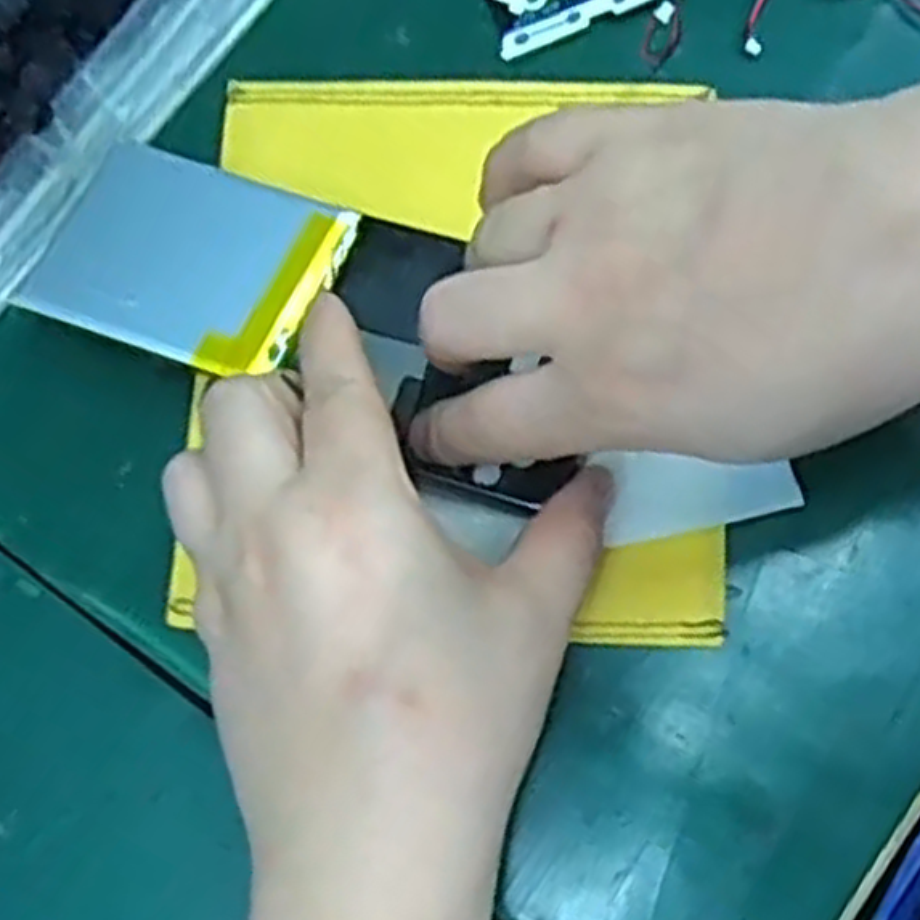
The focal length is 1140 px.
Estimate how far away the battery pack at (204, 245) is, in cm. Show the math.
Opposite edges: (64, 221), (309, 306)
True span ≈ 7.3 cm
Apparent span = √((309 - 64)² + (306 - 221)²) = 259 px
Distance from the camera = focal length × true span / apparent span = 1140 × 7.3 / 259 = 32.1 cm
